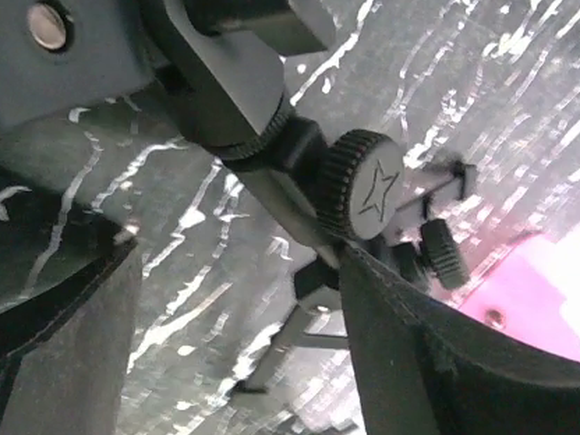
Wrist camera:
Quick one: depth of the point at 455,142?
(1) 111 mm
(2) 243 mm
(2) 243 mm

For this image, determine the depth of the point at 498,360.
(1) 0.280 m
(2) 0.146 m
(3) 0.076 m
(3) 0.076 m

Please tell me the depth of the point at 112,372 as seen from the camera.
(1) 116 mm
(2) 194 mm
(1) 116 mm

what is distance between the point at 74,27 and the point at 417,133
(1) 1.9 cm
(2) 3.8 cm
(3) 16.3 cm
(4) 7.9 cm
(3) 16.3 cm

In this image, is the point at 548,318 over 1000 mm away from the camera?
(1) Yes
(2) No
(2) No

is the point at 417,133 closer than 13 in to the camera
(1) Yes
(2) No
(1) Yes

